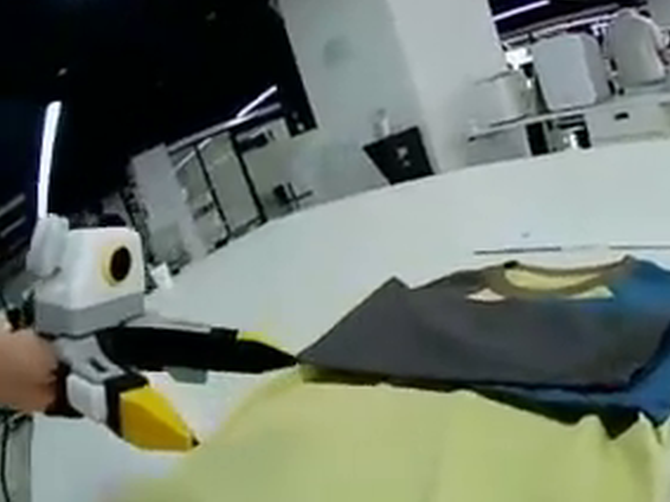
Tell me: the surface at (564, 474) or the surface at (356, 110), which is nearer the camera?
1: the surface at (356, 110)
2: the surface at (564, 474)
2
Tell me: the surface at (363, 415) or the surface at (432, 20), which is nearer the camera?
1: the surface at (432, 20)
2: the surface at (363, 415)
2
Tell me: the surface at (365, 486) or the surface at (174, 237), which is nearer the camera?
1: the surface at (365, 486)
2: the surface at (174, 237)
1
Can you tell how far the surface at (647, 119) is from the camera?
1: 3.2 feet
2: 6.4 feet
2
